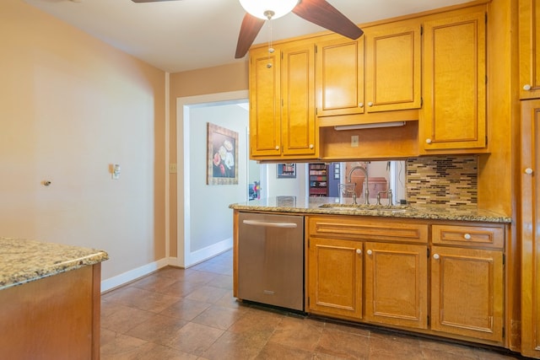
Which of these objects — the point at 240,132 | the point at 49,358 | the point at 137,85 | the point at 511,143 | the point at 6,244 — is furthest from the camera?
the point at 240,132

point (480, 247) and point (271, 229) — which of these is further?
point (271, 229)

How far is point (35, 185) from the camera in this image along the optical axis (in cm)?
212

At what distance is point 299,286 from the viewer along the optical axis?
2152mm

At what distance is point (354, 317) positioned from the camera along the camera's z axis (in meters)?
2.01

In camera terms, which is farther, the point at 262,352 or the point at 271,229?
the point at 271,229

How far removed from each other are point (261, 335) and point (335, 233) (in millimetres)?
903

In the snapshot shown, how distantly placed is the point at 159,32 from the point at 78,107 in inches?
38.7

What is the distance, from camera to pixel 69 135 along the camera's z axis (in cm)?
235

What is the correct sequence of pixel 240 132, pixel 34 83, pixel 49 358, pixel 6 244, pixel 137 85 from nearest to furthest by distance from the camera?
pixel 49 358, pixel 6 244, pixel 34 83, pixel 137 85, pixel 240 132

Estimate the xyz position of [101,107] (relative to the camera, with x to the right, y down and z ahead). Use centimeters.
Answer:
(-162, -70, 262)

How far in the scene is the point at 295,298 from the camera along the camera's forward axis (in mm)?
2166

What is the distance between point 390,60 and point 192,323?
2567mm

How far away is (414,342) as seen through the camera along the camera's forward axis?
6.05ft

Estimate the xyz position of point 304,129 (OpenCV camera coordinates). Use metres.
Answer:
(0.31, -0.46, 2.47)

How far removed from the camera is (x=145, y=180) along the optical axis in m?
3.12

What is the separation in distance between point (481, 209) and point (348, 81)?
56.4 inches

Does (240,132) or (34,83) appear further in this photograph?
(240,132)

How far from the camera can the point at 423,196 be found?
240 centimetres

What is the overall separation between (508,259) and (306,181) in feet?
14.0

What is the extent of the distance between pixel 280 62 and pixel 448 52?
4.40 ft

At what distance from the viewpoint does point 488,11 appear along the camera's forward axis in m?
1.95

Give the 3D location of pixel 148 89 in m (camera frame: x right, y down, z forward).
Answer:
(-1.41, -1.05, 3.18)
